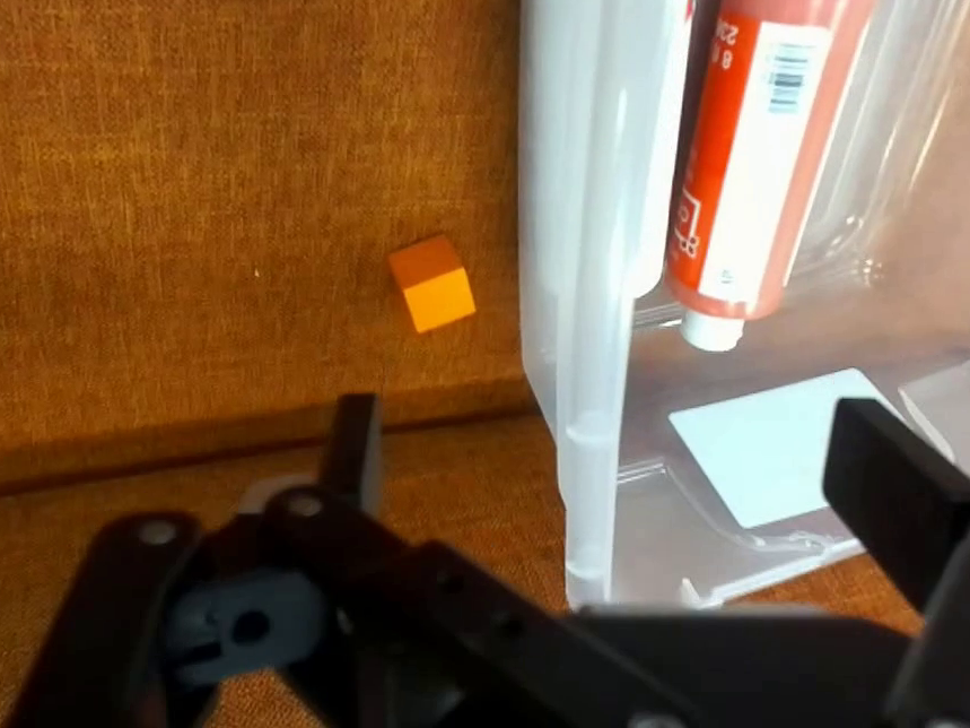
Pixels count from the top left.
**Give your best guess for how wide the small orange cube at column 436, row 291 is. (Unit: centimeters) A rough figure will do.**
approximately 3 cm

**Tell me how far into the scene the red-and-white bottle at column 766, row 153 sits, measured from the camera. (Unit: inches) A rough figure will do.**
approximately 12 in

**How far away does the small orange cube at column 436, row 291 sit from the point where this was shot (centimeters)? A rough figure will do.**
approximately 35 cm

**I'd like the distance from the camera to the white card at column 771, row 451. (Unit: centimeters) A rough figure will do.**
approximately 37 cm

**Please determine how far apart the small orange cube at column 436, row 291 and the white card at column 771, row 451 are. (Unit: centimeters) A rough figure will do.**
approximately 17 cm

